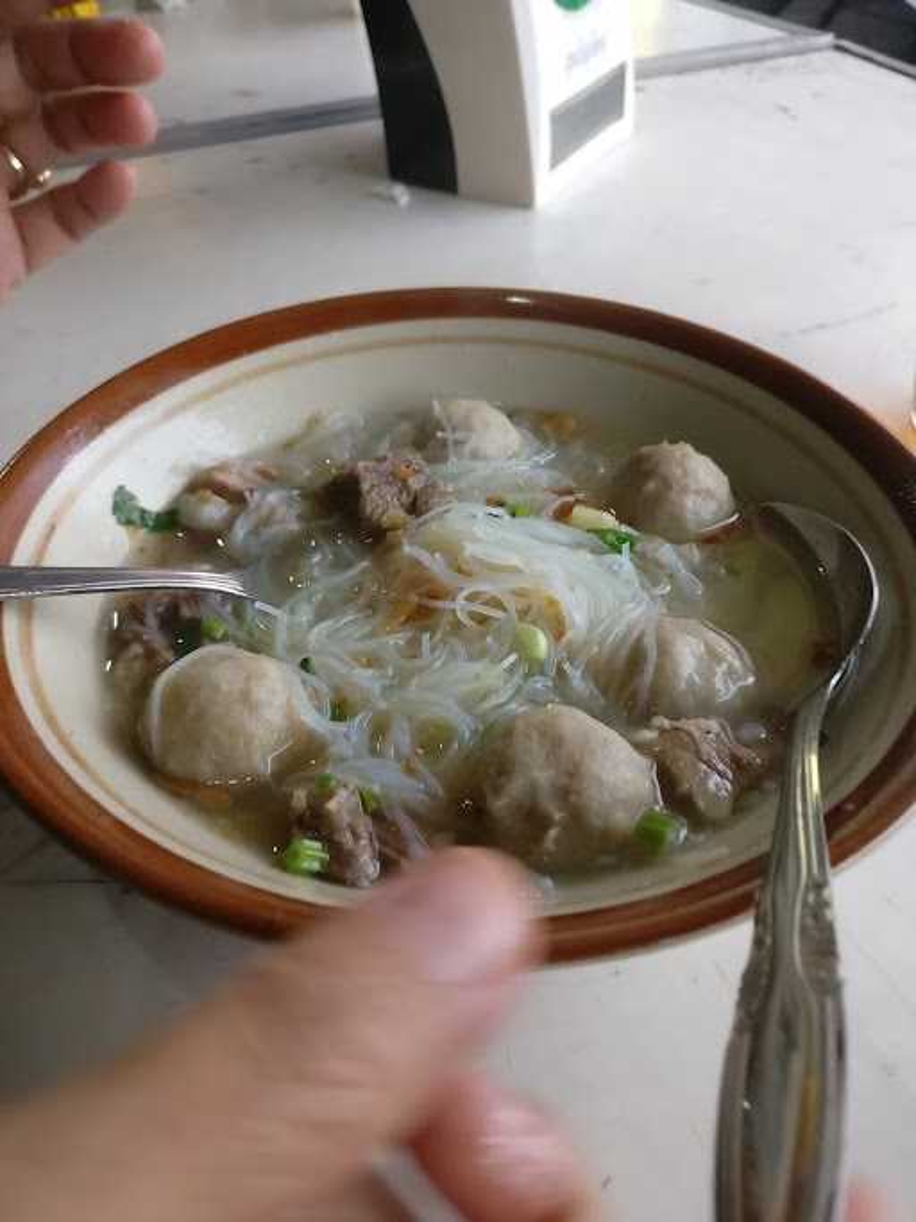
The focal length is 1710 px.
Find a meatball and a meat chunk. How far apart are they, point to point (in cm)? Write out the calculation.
Meatball: at (562, 788), depth ≈ 34.2 cm
Meat chunk: at (224, 716), depth ≈ 35.9 cm
Difference across the image ≈ 7.1 cm
Depth difference = 35.9 - 34.2 = 1.7 cm
Total distance = sqrt(difference across the image^2 + depth difference^2) = sqrt(7.1^2 + 1.7^2) = 7.3 cm
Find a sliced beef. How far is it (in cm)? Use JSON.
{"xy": [385, 491], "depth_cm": 42.1}
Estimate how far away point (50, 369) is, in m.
0.486
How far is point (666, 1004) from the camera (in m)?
0.327
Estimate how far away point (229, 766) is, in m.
0.358
